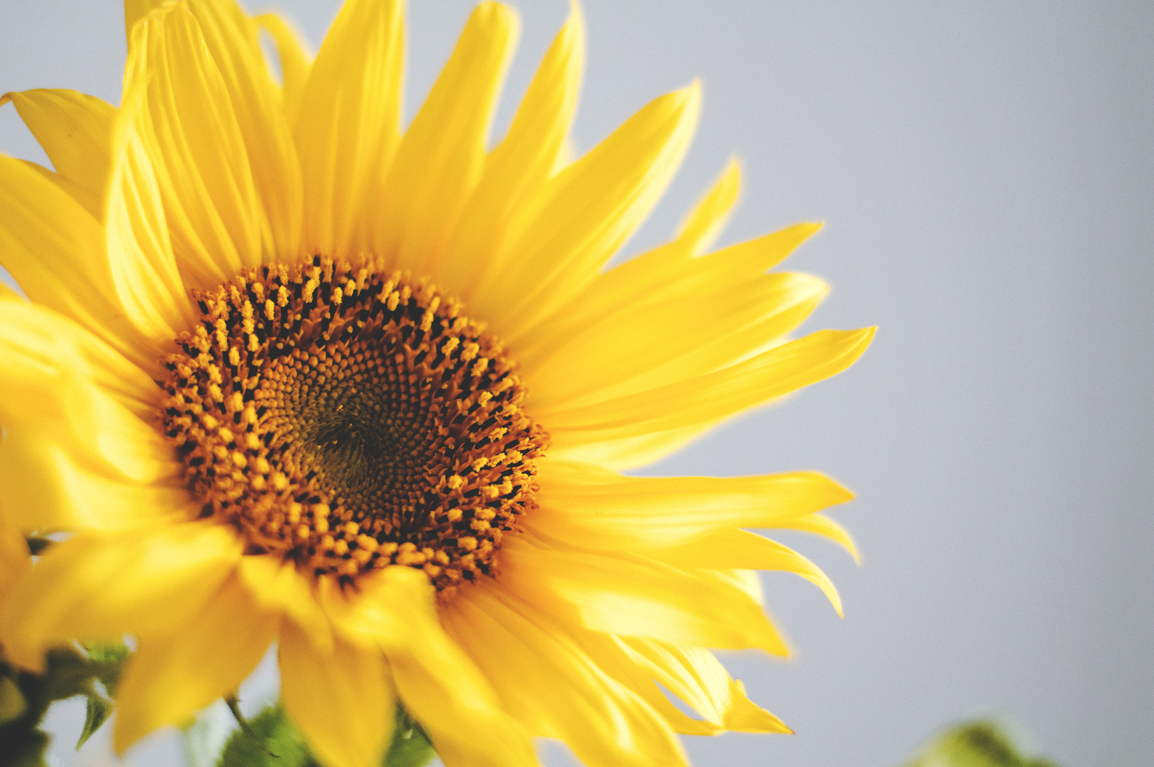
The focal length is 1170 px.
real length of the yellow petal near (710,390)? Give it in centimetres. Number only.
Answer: 5.1
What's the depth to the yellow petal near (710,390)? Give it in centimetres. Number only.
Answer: 18.2
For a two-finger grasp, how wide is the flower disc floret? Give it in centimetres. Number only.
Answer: 6.6
